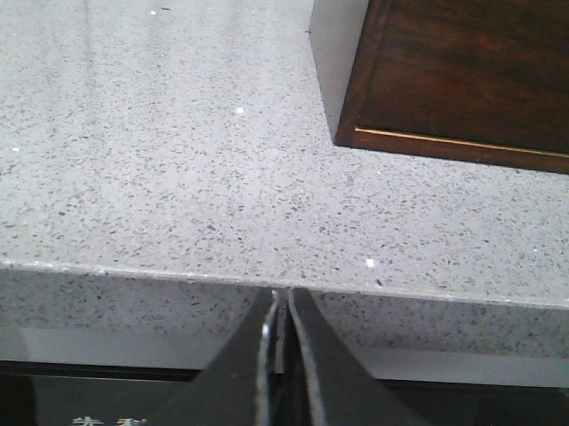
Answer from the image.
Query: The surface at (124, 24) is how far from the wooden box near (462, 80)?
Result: About 0.311 metres.
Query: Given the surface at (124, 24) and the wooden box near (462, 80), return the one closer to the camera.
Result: It's the wooden box near (462, 80).
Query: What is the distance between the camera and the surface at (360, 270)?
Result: About 0.196 metres from the camera.
